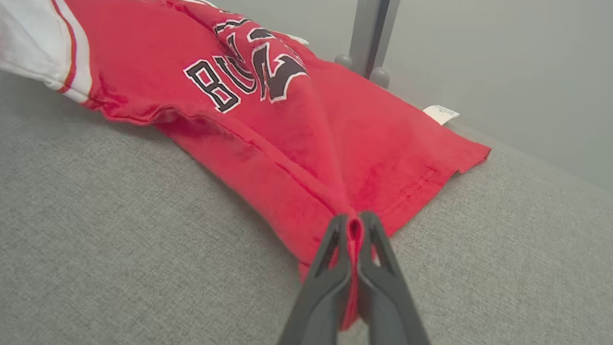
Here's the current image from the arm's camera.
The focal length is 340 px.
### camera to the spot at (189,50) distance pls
approx. 11.7 in

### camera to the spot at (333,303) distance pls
approx. 2.7 in

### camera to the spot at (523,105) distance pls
approx. 20.0 in

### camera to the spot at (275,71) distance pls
approx. 8.9 in

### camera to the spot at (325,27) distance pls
approx. 25.2 in

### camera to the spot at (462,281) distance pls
approx. 7.2 in

